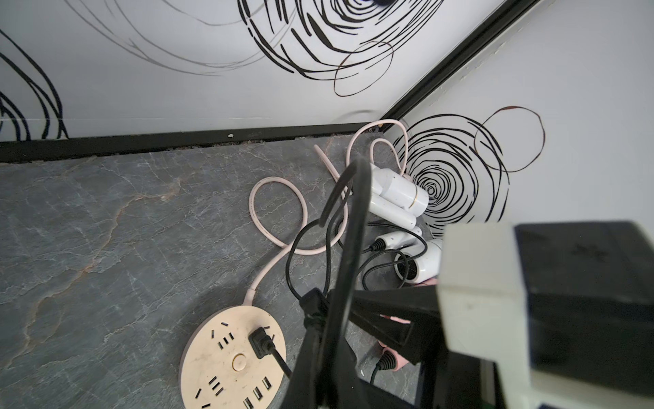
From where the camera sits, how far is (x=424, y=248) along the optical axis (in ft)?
1.46

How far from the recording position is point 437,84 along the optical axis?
0.53 metres

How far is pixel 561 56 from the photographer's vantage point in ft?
1.29

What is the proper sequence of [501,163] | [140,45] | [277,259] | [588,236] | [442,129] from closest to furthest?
1. [588,236]
2. [140,45]
3. [277,259]
4. [501,163]
5. [442,129]

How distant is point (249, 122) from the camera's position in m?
0.40

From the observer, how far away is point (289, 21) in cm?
27.3

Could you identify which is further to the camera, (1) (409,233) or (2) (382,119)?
(2) (382,119)

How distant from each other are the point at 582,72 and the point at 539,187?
18.8 cm

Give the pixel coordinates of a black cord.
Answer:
(328,254)

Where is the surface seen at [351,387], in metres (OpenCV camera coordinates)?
(0.007, 0.047, 0.063)

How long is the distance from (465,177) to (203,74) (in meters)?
0.56

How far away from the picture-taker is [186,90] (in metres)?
0.29

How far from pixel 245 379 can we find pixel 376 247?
0.903 ft

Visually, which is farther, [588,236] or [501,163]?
[501,163]

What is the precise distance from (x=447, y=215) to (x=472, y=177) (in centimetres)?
11.1

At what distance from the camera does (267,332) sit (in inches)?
10.69

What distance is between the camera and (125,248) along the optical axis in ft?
0.82

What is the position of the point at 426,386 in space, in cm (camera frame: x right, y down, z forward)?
(6.4, 10.5, 14.4)
